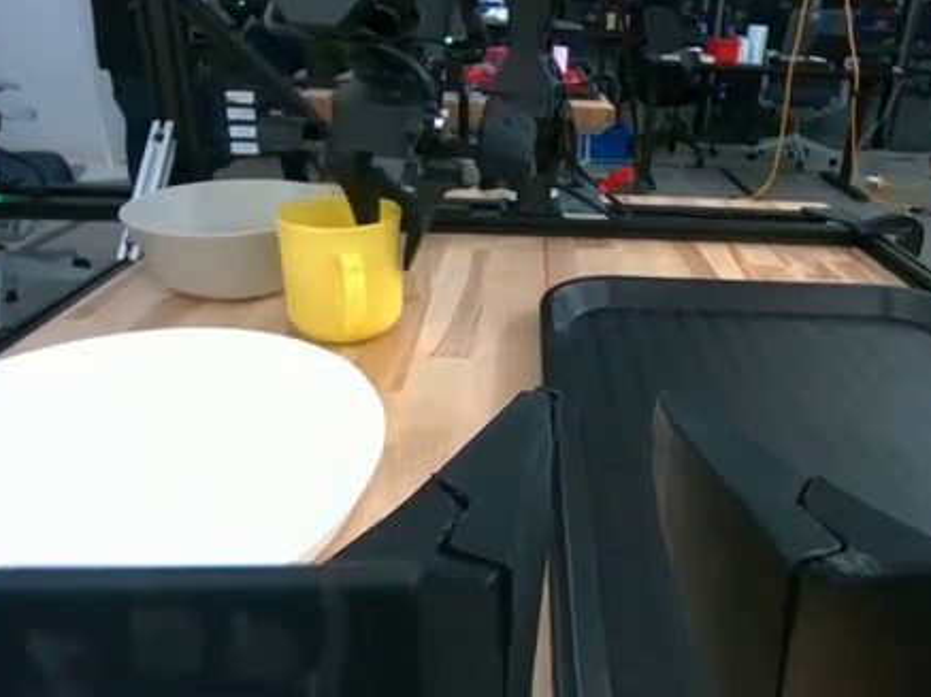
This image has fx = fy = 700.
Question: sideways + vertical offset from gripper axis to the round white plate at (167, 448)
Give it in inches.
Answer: Left: 8.6 inches, then down: 5.6 inches

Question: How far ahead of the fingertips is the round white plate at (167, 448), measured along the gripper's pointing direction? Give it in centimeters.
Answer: 22.7 centimeters

